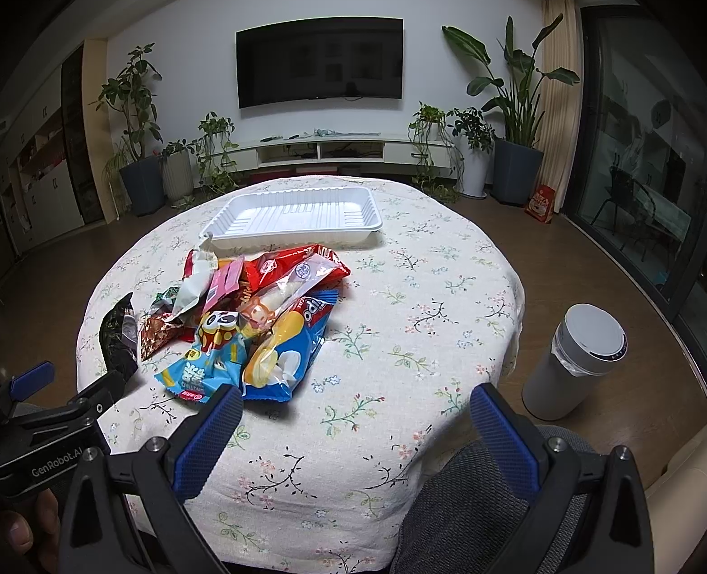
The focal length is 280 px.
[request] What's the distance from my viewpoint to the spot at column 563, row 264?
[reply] The spot at column 563, row 264 is at a depth of 137 centimetres.
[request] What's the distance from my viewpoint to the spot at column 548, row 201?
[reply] The spot at column 548, row 201 is at a depth of 175 centimetres.
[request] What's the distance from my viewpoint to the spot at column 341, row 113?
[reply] The spot at column 341, row 113 is at a depth of 199 centimetres.
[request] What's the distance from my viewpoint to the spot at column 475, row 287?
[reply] The spot at column 475, row 287 is at a depth of 32 centimetres.
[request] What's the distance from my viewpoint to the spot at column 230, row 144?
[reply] The spot at column 230, row 144 is at a depth of 184 centimetres.
